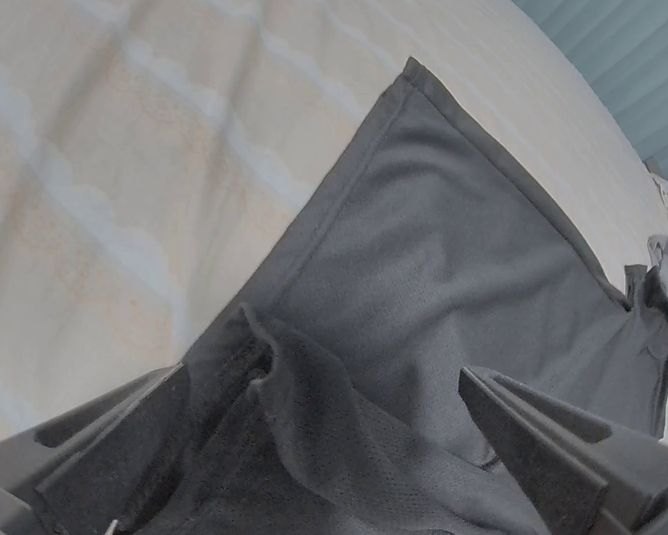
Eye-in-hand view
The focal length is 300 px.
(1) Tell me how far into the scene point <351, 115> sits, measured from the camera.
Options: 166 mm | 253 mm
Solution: 166 mm
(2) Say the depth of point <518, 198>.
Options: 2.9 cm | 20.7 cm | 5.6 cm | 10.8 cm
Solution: 20.7 cm
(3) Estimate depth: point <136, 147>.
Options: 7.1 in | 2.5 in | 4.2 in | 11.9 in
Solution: 4.2 in
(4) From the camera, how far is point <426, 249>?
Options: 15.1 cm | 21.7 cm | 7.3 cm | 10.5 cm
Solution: 15.1 cm
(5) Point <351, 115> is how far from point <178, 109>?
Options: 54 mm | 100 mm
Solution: 100 mm
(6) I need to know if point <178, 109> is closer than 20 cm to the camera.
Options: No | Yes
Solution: Yes
